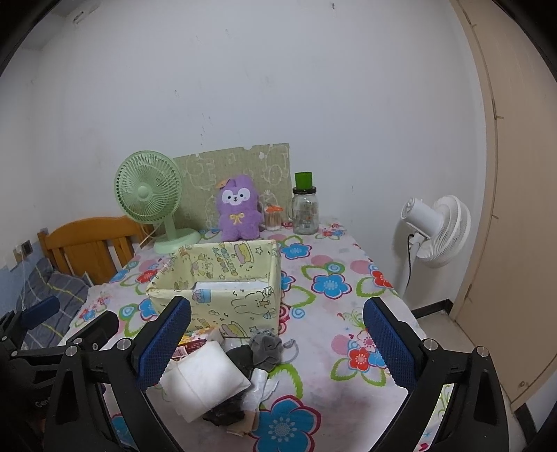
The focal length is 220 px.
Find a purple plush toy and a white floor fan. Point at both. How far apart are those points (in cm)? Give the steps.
Purple plush toy: at (240, 218), depth: about 63.5 cm
White floor fan: at (441, 226), depth: about 59.4 cm
Gap across the image: about 69.2 cm
Depth gap = 63.5 - 59.4 = 4.1 cm
Distance = sqrt(gap across the image^2 + depth gap^2) = sqrt(69.2^2 + 4.1^2) = 69.3 cm
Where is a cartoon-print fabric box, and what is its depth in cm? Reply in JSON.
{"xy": [229, 281], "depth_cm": 42.8}
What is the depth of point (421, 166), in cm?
71.2
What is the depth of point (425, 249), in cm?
64.8
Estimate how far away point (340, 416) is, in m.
0.17
